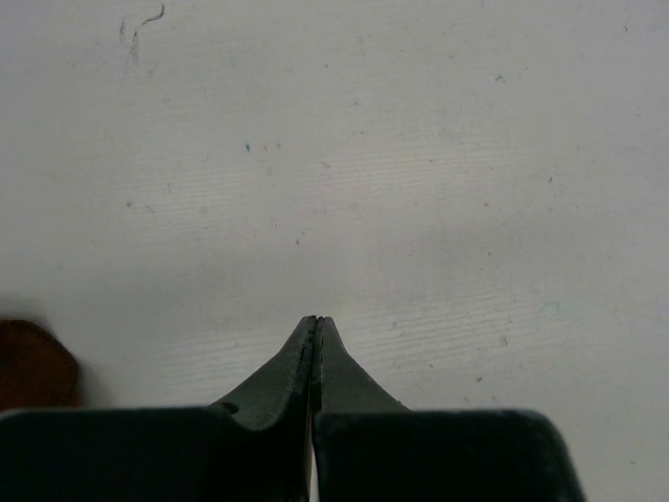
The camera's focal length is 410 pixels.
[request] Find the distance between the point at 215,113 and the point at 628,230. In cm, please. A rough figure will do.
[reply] ~27cm
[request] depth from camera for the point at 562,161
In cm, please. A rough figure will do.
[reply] ~25cm
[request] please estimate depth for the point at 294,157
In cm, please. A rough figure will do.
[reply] ~24cm
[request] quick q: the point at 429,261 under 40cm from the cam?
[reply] yes
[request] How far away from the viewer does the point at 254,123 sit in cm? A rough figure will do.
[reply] ~24cm
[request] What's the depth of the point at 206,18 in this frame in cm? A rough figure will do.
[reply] ~23cm
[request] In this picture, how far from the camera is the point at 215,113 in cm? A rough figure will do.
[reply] ~24cm
